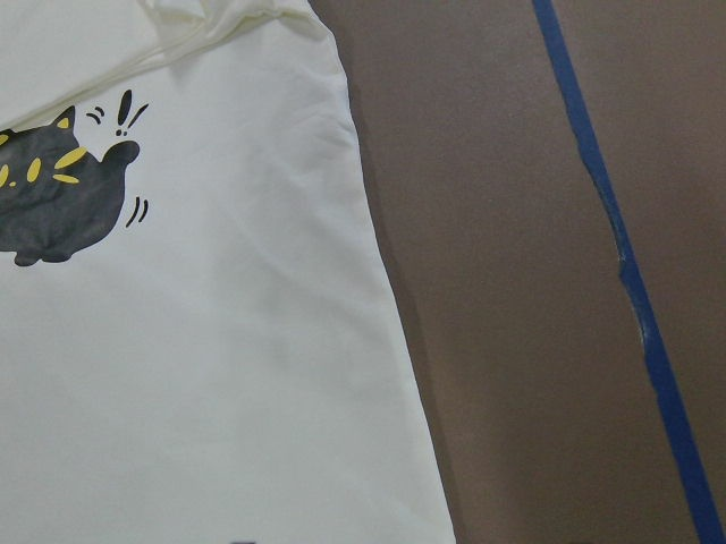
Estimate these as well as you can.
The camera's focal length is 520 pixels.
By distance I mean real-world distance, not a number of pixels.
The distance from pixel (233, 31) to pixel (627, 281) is 29.9 centimetres.
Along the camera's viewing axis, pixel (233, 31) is 36.4 centimetres out.
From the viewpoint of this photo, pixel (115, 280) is 34.0 centimetres away.
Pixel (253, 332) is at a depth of 30.3 centimetres.
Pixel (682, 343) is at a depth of 24.2 centimetres.
